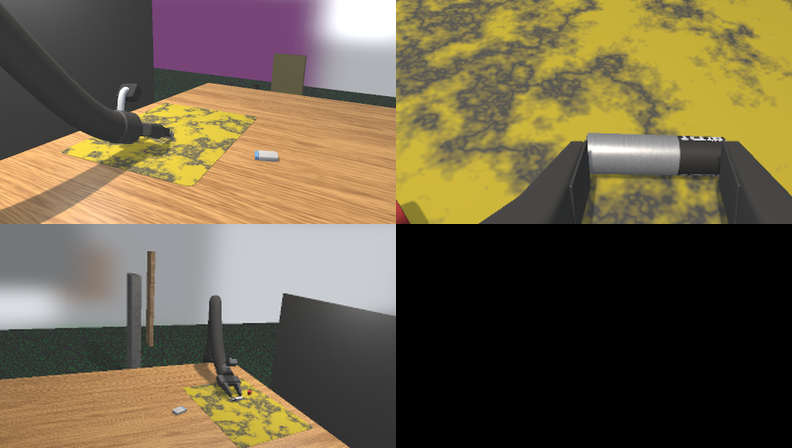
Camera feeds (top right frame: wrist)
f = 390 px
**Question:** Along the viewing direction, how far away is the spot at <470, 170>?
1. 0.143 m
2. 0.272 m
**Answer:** 1.

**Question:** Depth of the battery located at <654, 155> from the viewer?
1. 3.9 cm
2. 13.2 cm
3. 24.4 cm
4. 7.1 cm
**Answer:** 2.

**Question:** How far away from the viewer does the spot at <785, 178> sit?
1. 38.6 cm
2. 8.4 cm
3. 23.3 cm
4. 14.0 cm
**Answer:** 4.

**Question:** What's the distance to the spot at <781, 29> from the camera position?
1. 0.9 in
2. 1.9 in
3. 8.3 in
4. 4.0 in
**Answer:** 3.

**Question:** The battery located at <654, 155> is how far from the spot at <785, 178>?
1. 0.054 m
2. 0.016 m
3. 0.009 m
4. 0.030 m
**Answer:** 1.

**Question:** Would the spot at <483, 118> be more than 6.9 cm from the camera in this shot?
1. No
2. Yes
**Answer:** 2.

